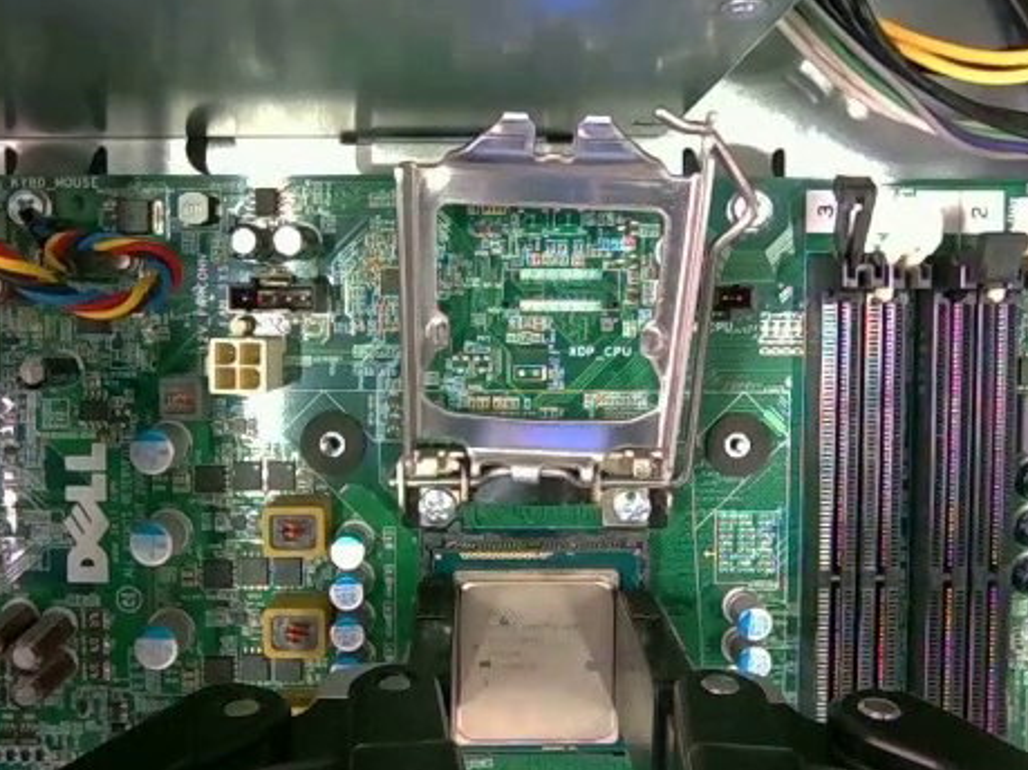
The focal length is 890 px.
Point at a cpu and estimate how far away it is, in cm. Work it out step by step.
Location: (534, 656)
Opposite edges: (536, 571), (536, 744)
Span in the image = 744 - 571 = 173 px
Real span ~ 3.1 cm
Distance from the camera = focal length * real span / span in the image = 890 * 3.1 / 173 = 15.9 cm
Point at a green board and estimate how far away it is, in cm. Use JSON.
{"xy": [776, 524], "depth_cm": 16.7}
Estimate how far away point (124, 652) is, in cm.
16.8
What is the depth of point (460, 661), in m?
0.153
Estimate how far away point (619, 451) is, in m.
0.160
